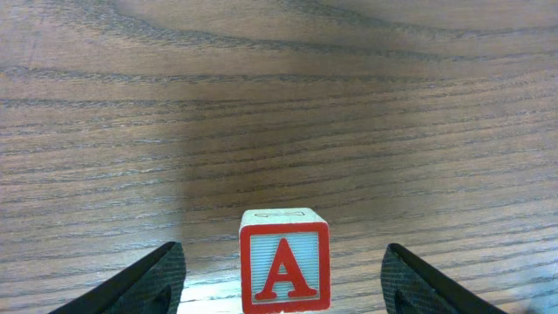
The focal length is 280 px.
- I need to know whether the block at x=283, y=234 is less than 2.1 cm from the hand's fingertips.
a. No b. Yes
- b. Yes
